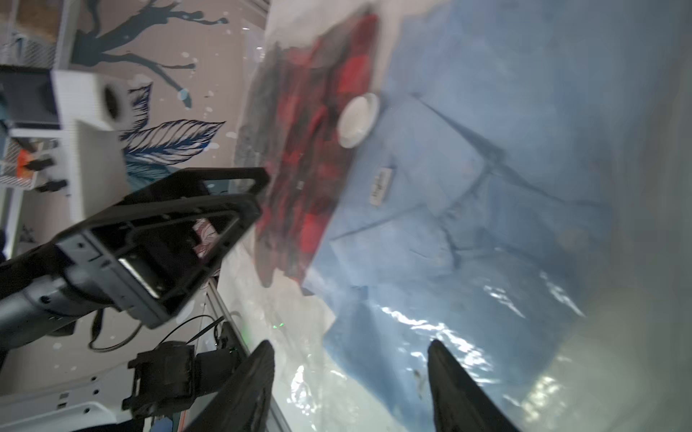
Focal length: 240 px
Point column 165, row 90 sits 0.573 metres from the camera.
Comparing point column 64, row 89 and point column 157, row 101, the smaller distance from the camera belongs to point column 64, row 89.
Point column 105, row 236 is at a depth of 0.121 metres.
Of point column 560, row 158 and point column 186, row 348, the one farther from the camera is point column 186, row 348.
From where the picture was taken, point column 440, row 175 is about 0.176 metres away.
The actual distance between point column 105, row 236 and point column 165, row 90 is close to 0.616 metres.
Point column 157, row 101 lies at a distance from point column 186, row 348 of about 0.516 metres.
